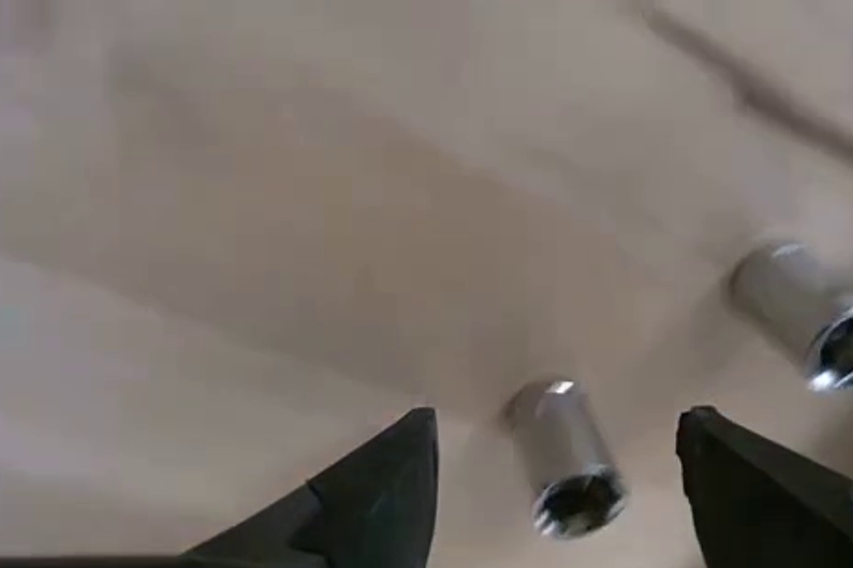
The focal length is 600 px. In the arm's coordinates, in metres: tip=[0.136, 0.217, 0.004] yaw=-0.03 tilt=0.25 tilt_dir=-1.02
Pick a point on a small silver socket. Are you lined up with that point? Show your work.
Small silver socket: pixel (558, 459)
Going straight down, the gripper lands at: (564, 426)
Gap right in the picture ≈ -0.002 m
Gap up in the picture ≈ -0.005 m
Picture right, in the arm's axes = (cos(yaw), sin(yaw)) = (cos(-0.03), sin(-0.03)) = (1.000, -0.030)
Picture up, in the arm's axes = (-sin(yaw), cos(yaw)) = (0.030, 1.000)
Move = gap right * picture right + gap up * picture up = -0.002 * (1.000, -0.030) + (-0.005) * (0.030, 1.000) = (-0.002, -0.005) m
Target = tip + move = (0.136, 0.217) + (-0.002, -0.005) = (0.134, 0.212) m
Length of the move = sqrt((-0.002)^2 + (-0.005)^2) = 0.005 m
Lined up (within 0.02 m)? 0.005 < 0.02, so yes
